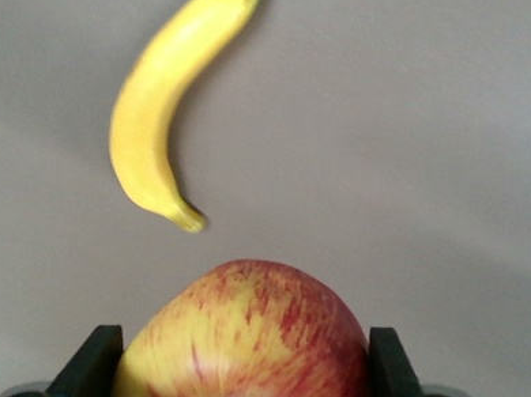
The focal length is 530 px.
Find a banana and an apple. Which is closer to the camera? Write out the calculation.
Banana: pixel (217, 12), depth: about 34.9 cm
Apple: pixel (241, 386), depth: about 12.0 cm
Depths: 12.0 < 34.9
Closer: apple
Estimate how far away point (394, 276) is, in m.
0.41
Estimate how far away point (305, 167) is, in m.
0.40
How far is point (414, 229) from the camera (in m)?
0.40
